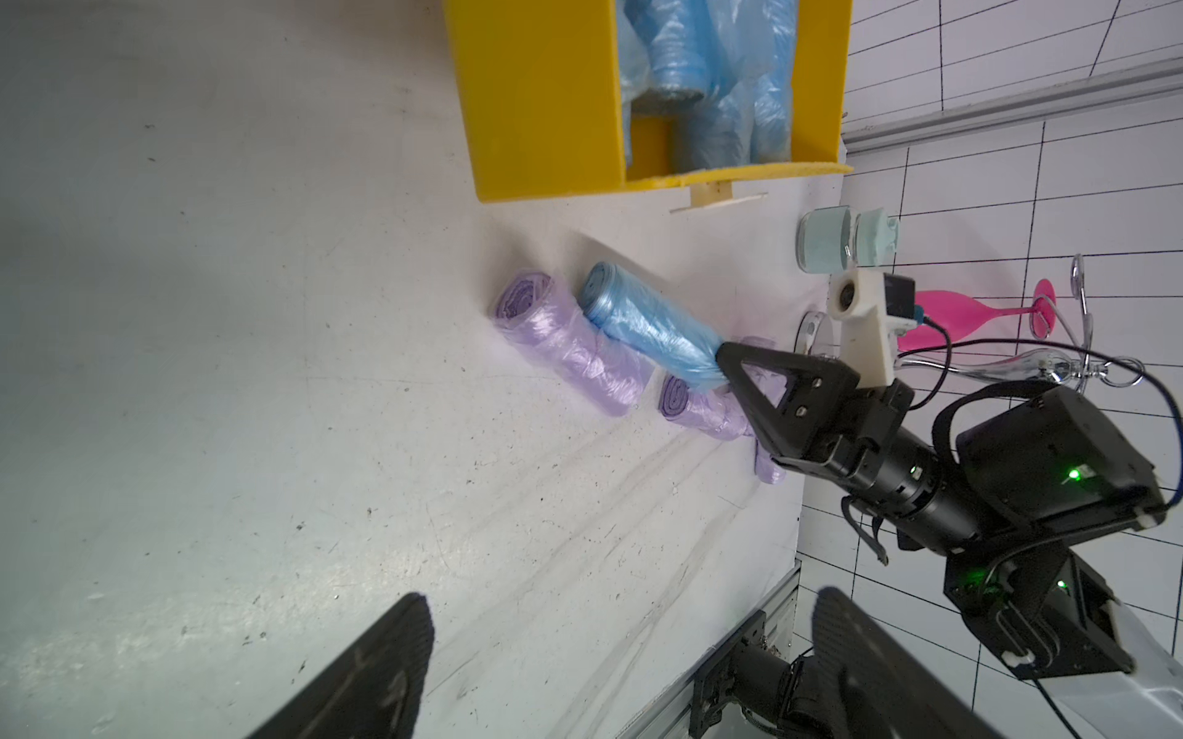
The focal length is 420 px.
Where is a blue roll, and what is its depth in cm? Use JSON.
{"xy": [626, 309], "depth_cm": 24.0}
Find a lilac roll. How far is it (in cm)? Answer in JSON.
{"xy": [540, 319], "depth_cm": 20.1}
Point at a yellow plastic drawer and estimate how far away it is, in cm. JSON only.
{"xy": [532, 50], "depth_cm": 9.4}
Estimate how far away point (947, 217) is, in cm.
65.5
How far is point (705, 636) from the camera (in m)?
0.466
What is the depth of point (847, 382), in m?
0.265
